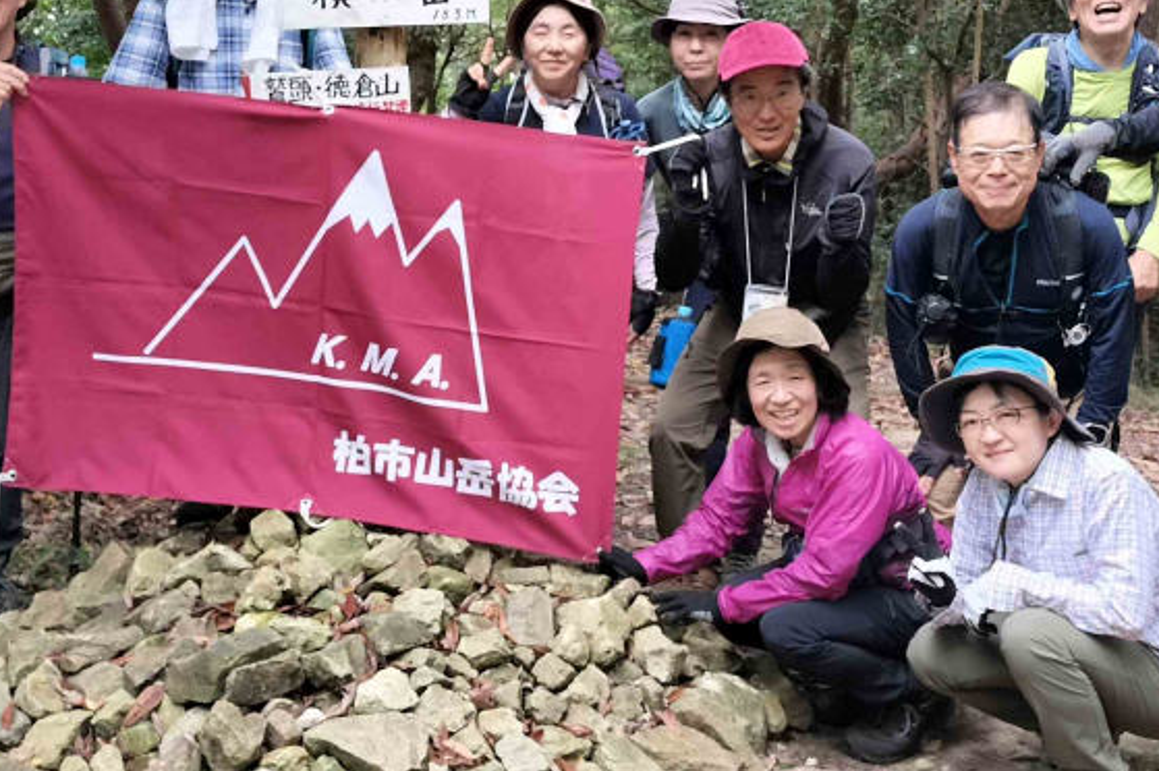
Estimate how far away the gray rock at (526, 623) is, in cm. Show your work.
Endpoints: (536, 587), (536, 652)
Physical span ≈ 19.9 cm
Span in pixels = 652 - 587 = 65 px
Focal length ≈ 1320 px
Distance = focal length · physical span / span in pixels = 1320 · 19.9 / 65 = 404.1 cm
